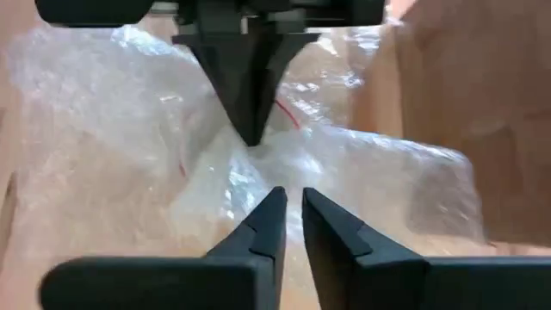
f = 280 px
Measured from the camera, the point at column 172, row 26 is 30.5 centimetres away.
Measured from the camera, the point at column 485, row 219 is 22.8 centimetres away.
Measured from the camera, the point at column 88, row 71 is 27.9 centimetres away.
